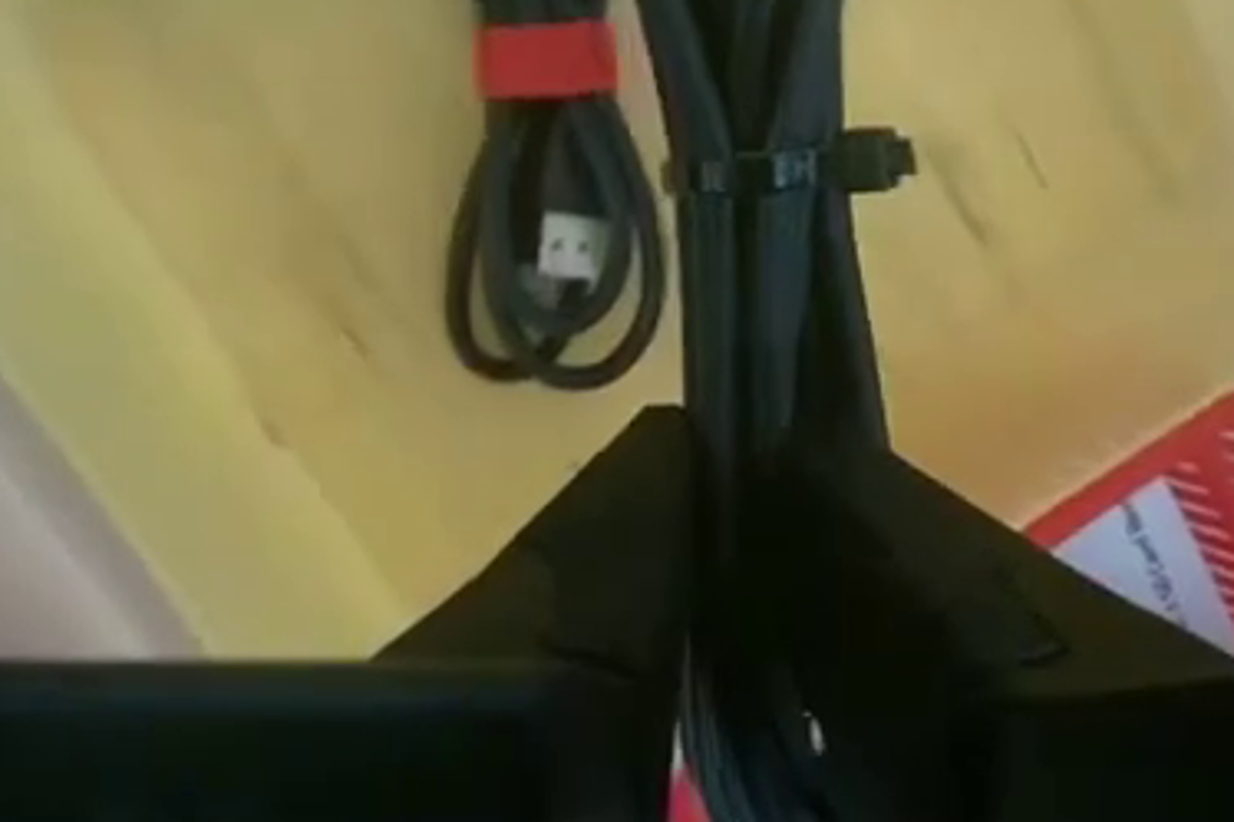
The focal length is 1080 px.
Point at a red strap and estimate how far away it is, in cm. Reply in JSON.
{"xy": [546, 61], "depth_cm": 20.6}
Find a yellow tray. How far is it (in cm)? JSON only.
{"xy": [113, 18], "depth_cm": 21.8}
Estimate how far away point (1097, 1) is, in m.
0.25
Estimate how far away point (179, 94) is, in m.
0.22
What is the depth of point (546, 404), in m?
0.25
